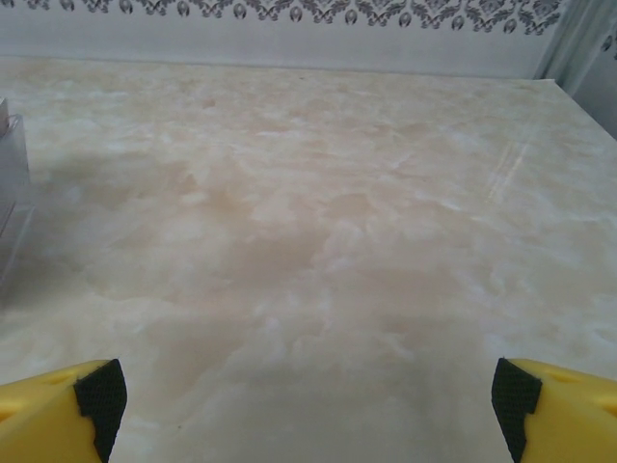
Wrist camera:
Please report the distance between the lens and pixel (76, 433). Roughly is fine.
8 centimetres
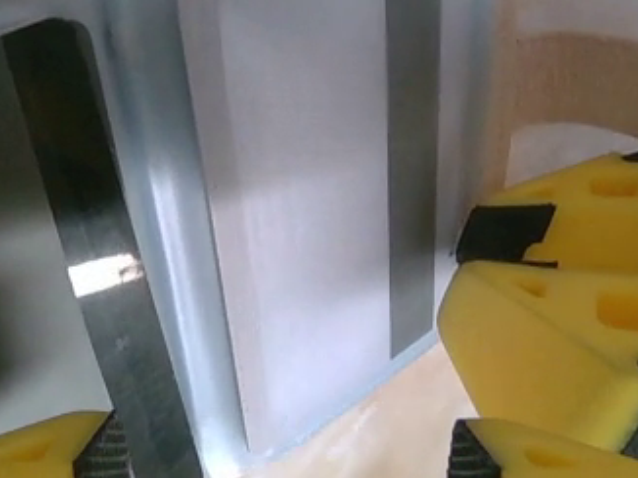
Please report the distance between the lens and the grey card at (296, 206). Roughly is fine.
13 centimetres
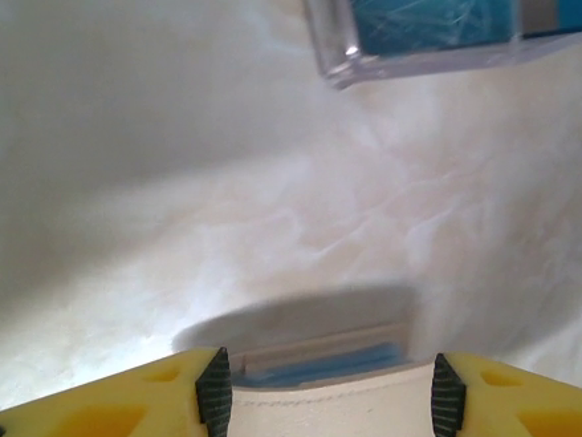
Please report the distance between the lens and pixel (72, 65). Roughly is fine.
10 centimetres
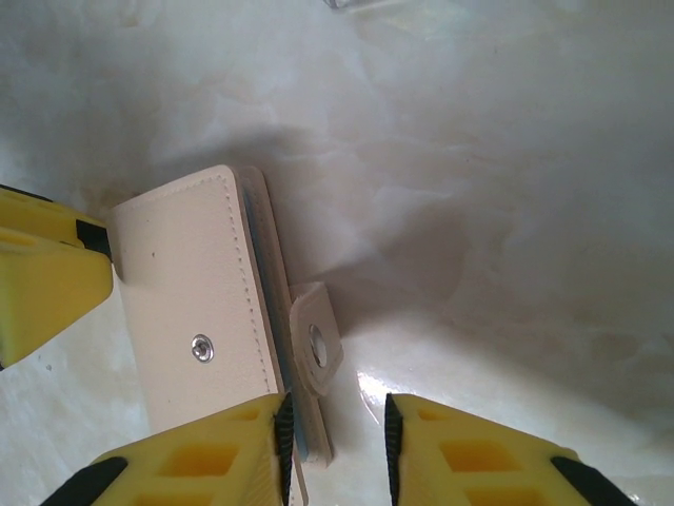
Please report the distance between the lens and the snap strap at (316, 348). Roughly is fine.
12 centimetres
